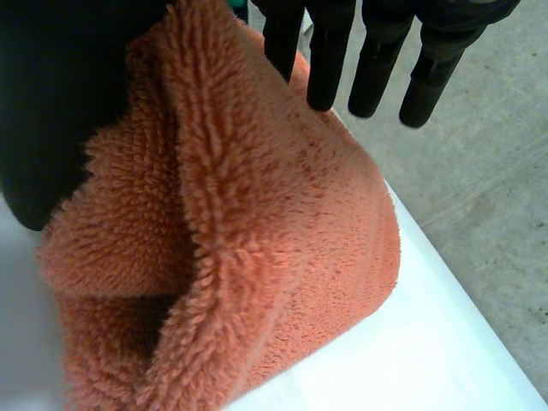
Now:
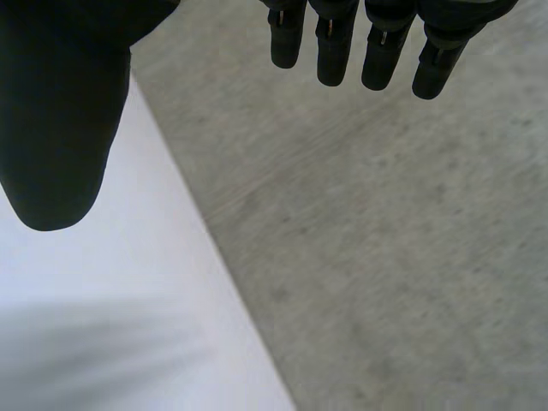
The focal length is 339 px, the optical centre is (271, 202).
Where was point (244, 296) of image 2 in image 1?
[487, 314]
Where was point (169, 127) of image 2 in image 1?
[363, 127]
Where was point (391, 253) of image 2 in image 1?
out of view
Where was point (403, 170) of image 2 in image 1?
out of view
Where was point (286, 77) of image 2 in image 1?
[516, 49]
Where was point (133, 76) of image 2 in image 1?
hidden
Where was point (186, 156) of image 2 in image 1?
[388, 157]
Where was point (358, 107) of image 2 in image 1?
out of view
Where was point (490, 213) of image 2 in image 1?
out of view
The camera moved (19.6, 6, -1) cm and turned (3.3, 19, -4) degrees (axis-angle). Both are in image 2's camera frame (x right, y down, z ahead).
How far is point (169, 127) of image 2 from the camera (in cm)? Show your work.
Same point in image 1: (363, 127)
Lens distortion: small
Without the rotation = (363, 127) rotated by (-3.3, -19, 4) degrees = (252, 152)
Shift in x = 252 - 169 = 83 px
Pixels from centre = 252 - 271 = -19 px
Depth = (focal length · move right - pixels from centre · move ahead) / shift = (339 · 19.6 - (-19) · (-1)) / 83 = (6644.4 - 19) / 83 = 6625.4 / 83 = 79.8 cm
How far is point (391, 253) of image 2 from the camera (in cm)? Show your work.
Same point in image 1: out of view, so can't triangulate
Depth by eye ≈ 56.9 cm
